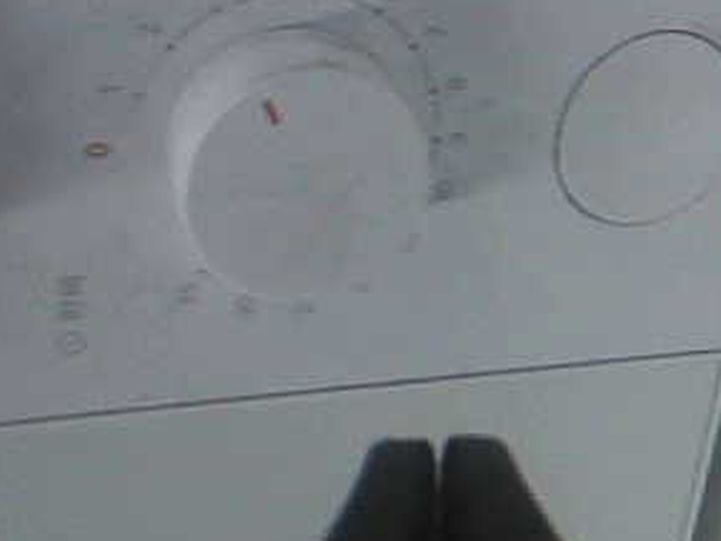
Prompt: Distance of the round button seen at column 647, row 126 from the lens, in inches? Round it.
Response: Approximately 8 in.

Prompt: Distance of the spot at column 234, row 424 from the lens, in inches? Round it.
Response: Approximately 8 in.

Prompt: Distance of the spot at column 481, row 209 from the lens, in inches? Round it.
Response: Approximately 8 in.

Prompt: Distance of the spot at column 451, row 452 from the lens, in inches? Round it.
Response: Approximately 5 in.

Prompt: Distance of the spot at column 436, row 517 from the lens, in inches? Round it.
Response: Approximately 4 in.

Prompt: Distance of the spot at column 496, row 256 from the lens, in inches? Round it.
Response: Approximately 8 in.

